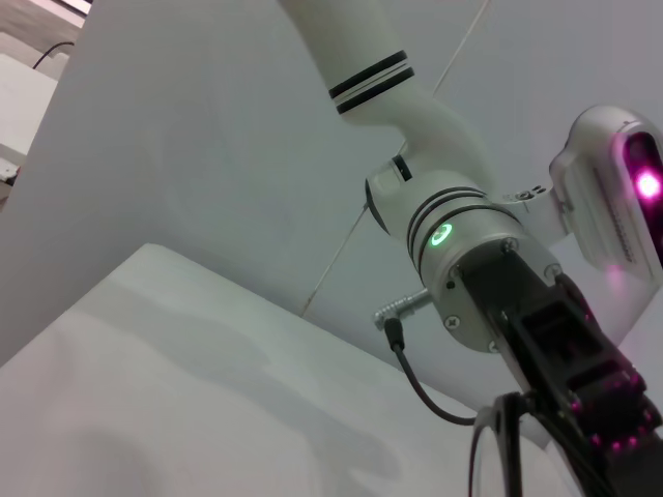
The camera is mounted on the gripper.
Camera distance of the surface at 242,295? 78.3 centimetres
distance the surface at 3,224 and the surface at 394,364 53.3 centimetres
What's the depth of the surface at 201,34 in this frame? 72.4 centimetres
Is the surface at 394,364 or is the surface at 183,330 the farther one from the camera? The surface at 394,364
